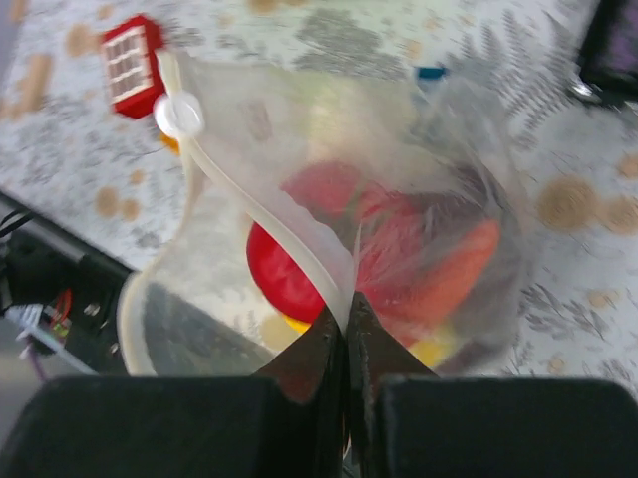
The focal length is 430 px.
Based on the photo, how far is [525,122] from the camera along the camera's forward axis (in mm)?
346

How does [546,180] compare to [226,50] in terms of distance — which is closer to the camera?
[546,180]

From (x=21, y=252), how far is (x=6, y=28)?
34.6 centimetres

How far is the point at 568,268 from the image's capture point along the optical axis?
0.328 m

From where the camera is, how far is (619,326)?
31.2cm

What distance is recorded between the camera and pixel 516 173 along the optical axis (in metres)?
0.347

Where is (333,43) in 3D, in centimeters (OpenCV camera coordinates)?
(1.4, -19.2, 42.3)

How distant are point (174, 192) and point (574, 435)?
50.8 cm

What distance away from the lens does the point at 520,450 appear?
2.9 cm

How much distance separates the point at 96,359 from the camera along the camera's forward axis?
53.6cm

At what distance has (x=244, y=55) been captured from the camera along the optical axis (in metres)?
0.466

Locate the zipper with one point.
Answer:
(267, 221)

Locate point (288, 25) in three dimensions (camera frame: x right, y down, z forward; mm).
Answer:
(-31, -219, 445)

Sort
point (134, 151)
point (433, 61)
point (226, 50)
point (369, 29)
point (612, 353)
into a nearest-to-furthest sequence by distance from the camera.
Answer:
point (612, 353) < point (433, 61) < point (369, 29) < point (226, 50) < point (134, 151)

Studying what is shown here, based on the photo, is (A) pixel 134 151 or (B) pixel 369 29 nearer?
(B) pixel 369 29

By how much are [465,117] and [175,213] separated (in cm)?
32.6

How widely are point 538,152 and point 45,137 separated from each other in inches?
23.76

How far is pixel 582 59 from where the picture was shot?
0.301m
